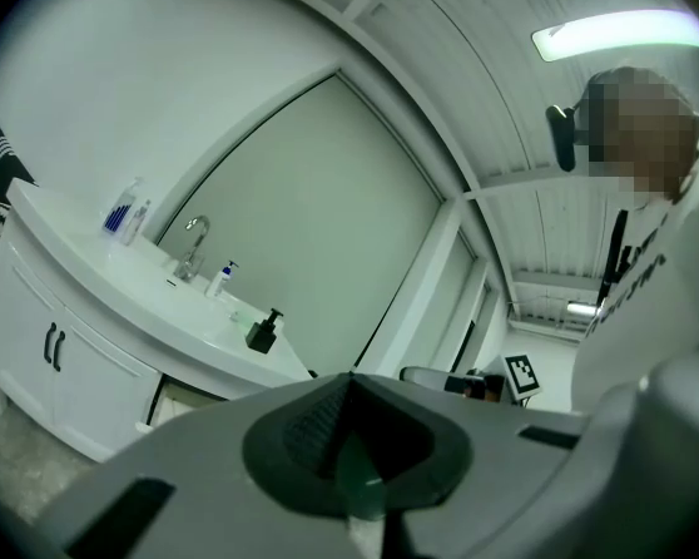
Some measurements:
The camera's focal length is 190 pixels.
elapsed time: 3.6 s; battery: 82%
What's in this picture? A tilted fisheye view shows a white vanity with a sink, faucet and bottles, a person with a blurred face on the right, and part of a gripper in the foreground.
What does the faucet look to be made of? It looks like shiny metal, probably chrome.
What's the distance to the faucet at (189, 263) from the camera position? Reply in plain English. Estimated at 2.0 feet.
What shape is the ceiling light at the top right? A long rounded rectangle
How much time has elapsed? 3.6 s
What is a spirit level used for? It is used to check whether a surface is level or upright.
